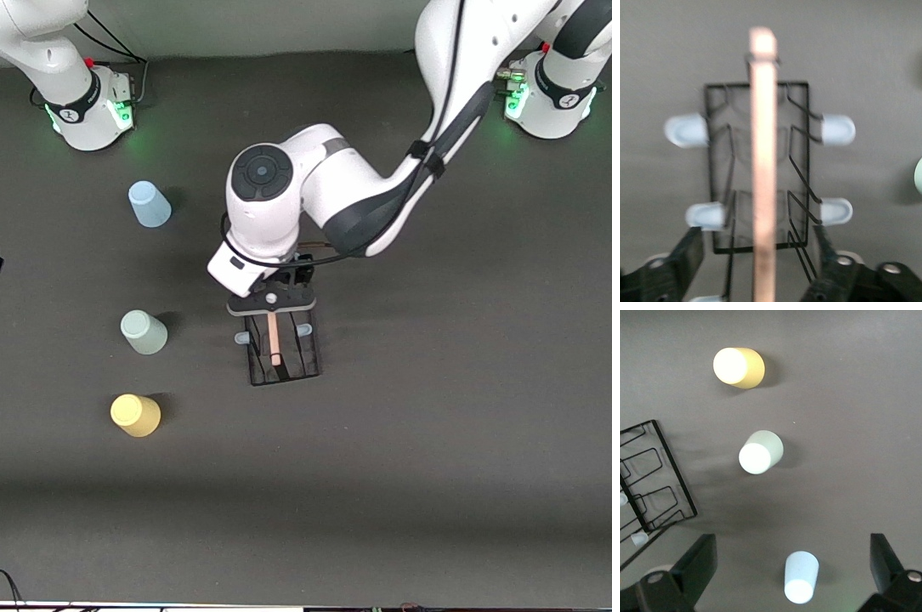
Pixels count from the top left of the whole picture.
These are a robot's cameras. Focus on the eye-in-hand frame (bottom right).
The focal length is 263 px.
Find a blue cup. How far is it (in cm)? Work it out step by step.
Location: (802, 576)
Edge pixels: (785, 577), (817, 578)
Apparent size = sqrt((817 - 785)^2 + (578 - 577)^2) = 32 px
Physical size: about 7.0 cm
Distance = focal length * physical size / apparent size = 263 * 7.0 / 32 = 57.5 cm
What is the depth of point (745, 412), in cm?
52.2
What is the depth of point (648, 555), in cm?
61.8
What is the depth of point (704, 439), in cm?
54.2
